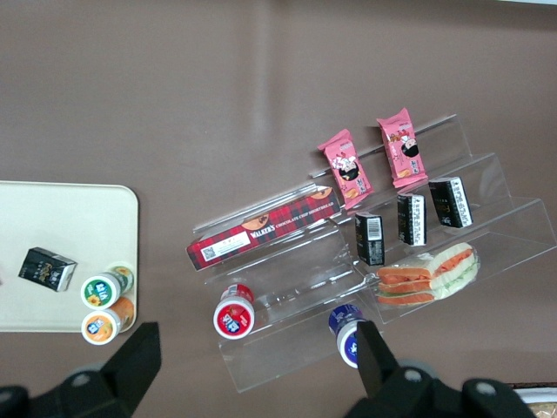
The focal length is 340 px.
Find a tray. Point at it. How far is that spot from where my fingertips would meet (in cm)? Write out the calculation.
Where the fingertips would meet: at (261, 324), depth ~ 15.5 cm
Tray: at (85, 222), depth ~ 59.3 cm
Ahead = object depth - fingertip depth = 59.3 - 15.5 = 43.8 cm
Right of the fingertips ~ -34.0 cm
Down from the fingertips ~ -3.0 cm
Straight-line distance = sqrt(ahead**2 + right**2 + down**2) = sqrt(43.8**2 + (-34.0)**2 + (-3.0)**2) = 55.5 cm
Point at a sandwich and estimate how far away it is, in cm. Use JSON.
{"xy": [426, 278], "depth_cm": 39.0}
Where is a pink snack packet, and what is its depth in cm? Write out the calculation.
Pixel: (399, 137)
Edges: (392, 116), (411, 183)
Apparent size = sqrt((411 - 392)**2 + (183 - 116)**2) = 70 px
Physical size ~ 11.7 cm
Depth = focal length * physical size / apparent size = 340 * 11.7 / 70 = 56.8 cm
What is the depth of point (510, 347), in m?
0.662
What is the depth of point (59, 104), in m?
0.580
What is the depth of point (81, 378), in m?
0.096
